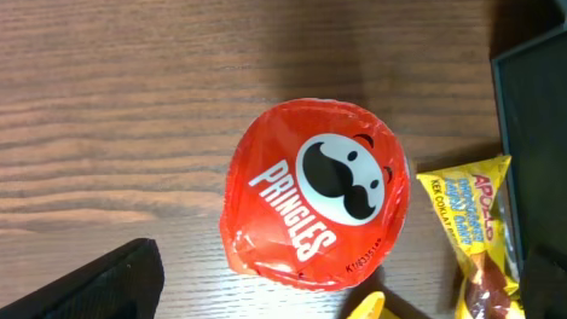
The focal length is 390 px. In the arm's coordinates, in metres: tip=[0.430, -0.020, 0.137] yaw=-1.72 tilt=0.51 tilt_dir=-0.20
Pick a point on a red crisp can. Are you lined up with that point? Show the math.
Red crisp can: at (316, 204)
Going straight down, the gripper lands at: (332, 224)
Error right in the picture ≈ -0.006 m
Error up in the picture ≈ 0.007 m
Picture right, in the arm's axes = (cos(yaw), sin(yaw)) = (cos(-1.72), sin(-1.72)) = (-0.149, -0.989)
Picture up, in the arm's axes = (-sin(yaw), cos(yaw)) = (0.989, -0.149)
Move = error right * picture right + error up * picture up = -0.006 * (-0.149, -0.989) + 0.007 * (0.989, -0.149) = (0.008, 0.005) m
Goal = tip + move = (0.430, -0.020) + (0.008, 0.005) = (0.438, -0.015) m
Length of the move = sqrt(0.008^2 + 0.005^2) = 0.009 m
Lined up (within 0.02 m)? 0.009 < 0.02, so yes
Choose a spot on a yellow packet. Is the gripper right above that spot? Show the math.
Yellow packet: at (461, 186)
Going straight down, the gripper lands at: (332, 224)
Error right in the picture ≈ 0.072 m
Error up in the picture ≈ 0.005 m
Picture right, in the arm's axes = (cos(yaw), sin(yaw)) = (cos(-1.72), sin(-1.72)) = (-0.149, -0.989)
Picture up, in the arm's axes = (-sin(yaw), cos(yaw)) = (0.989, -0.149)
Move = error right * picture right + error up * picture up = 0.072 * (-0.149, -0.989) + 0.005 * (0.989, -0.149) = (-0.006, -0.072) m
Goal = tip + move = (0.430, -0.020) + (-0.006, -0.072) = (0.424, -0.092) m
Length of the move = sqrt((-0.006)^2 + (-0.072)^2) = 0.072 m
Lined up (within 0.02 m)? 0.072 >= 0.02, so no
